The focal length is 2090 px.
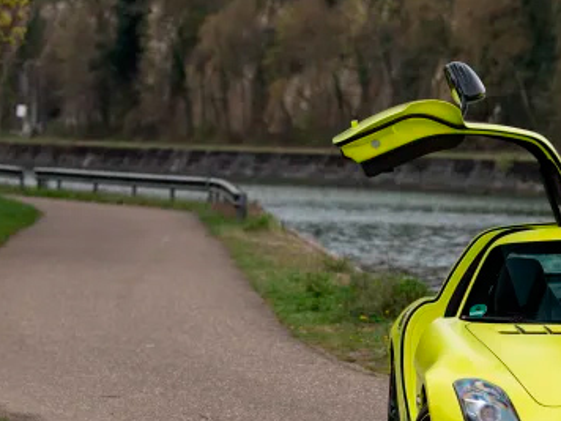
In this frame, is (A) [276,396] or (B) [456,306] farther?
(A) [276,396]

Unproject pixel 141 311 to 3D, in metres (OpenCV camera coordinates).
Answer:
(-1.72, 1.25, 25.98)

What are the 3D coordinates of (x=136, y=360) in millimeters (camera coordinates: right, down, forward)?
(-1362, 1419, 19922)

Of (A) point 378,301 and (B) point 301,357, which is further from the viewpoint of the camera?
(A) point 378,301

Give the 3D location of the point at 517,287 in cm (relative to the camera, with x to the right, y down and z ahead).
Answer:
(118, 38, 1031)

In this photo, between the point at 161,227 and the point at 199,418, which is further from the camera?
the point at 161,227

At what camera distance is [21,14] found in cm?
4286

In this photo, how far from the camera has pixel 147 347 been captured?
21.3m

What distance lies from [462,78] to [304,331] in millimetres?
12279

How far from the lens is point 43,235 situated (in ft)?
146

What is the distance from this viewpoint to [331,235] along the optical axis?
2369 inches

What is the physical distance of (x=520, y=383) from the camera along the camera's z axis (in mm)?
9049

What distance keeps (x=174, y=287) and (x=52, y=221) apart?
71.3ft

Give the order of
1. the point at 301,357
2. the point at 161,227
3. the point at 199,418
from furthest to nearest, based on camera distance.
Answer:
1. the point at 161,227
2. the point at 301,357
3. the point at 199,418

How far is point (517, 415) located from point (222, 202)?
50355mm

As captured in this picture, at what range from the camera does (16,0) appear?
4040 cm

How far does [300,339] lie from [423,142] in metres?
12.0

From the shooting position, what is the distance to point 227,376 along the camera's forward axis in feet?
60.7

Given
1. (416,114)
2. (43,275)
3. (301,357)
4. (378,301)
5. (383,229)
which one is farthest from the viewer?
(383,229)

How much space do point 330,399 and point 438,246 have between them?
38289 mm

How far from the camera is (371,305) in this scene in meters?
25.2

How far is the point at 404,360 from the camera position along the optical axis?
11224 mm

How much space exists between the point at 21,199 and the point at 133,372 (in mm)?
47854
